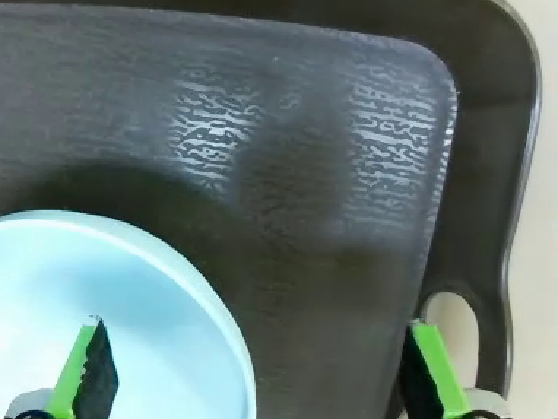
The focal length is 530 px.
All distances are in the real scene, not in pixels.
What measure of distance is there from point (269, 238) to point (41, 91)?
97 mm

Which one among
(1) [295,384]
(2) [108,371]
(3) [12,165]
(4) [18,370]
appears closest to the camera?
(2) [108,371]

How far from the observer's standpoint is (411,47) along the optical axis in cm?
16.7

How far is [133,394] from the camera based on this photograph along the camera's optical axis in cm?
15.8

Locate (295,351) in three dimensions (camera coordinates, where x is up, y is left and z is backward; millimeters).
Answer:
(-55, -7, -201)

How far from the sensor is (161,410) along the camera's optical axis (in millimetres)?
160

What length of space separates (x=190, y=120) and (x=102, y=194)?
4.2 centimetres

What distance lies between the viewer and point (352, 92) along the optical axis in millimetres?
172

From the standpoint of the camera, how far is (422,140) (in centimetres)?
17.7

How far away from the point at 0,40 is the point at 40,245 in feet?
0.259

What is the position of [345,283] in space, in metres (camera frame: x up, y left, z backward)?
(-0.027, -0.024, -0.192)

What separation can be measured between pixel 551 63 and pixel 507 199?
57 millimetres

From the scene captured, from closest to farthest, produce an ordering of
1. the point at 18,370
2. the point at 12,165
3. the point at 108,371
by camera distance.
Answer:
the point at 108,371 → the point at 18,370 → the point at 12,165

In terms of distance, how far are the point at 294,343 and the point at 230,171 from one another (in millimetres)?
71

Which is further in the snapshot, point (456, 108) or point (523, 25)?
point (456, 108)

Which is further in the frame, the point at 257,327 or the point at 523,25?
the point at 257,327

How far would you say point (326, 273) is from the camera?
0.191m

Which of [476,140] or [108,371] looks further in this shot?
[476,140]

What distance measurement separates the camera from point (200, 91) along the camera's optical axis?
172 mm

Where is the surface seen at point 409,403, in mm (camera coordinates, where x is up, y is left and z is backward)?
(-49, -34, -126)

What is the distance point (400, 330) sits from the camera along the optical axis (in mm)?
198

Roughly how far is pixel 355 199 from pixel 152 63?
0.083 m

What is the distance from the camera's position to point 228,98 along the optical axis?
17.3 centimetres
